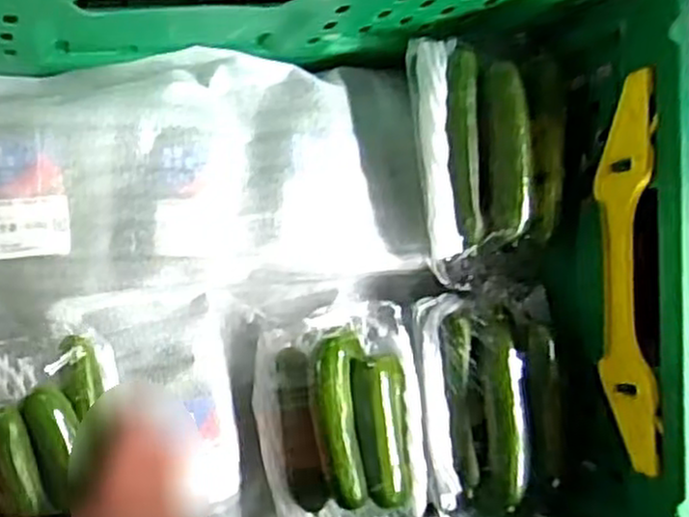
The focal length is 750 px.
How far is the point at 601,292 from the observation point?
59.2 centimetres

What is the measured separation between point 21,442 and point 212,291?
0.192 meters

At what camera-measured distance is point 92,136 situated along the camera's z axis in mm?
528

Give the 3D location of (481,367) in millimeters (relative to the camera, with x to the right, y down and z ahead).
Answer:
(99, 83, 586)

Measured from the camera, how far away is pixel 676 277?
525 mm

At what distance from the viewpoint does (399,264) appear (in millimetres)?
608

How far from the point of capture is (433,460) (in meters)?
0.585

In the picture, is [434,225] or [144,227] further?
[434,225]

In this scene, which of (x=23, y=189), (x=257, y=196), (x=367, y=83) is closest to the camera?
(x=23, y=189)

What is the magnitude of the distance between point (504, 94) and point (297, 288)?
0.669ft

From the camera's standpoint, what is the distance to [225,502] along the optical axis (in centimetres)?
54.9

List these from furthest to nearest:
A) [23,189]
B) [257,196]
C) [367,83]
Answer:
1. [367,83]
2. [257,196]
3. [23,189]

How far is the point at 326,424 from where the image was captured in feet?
1.724

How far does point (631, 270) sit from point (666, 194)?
2.31 inches

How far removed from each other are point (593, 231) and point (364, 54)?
21.6 centimetres

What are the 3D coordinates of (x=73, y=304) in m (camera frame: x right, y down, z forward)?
(-0.195, 0.032, 0.518)

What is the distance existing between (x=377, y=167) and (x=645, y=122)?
0.190 metres

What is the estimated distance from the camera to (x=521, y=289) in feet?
2.095

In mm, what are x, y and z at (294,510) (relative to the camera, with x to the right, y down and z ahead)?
(-37, 188, 545)

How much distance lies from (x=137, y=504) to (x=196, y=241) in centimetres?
21.2

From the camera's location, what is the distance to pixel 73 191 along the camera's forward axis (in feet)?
1.696

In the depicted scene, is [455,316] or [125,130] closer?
[125,130]

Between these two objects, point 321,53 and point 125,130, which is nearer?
point 125,130
